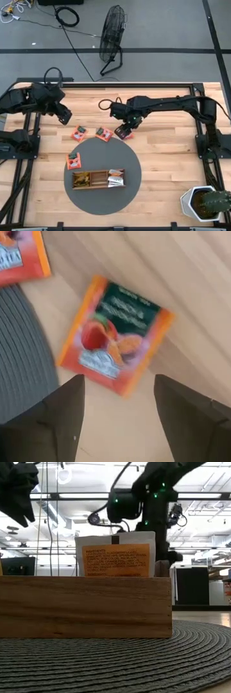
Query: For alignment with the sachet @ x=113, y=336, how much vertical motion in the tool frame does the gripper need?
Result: 9 mm up.
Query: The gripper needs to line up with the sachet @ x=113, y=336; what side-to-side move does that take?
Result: 2 mm left.
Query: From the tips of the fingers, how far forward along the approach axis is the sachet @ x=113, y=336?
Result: 52 mm.
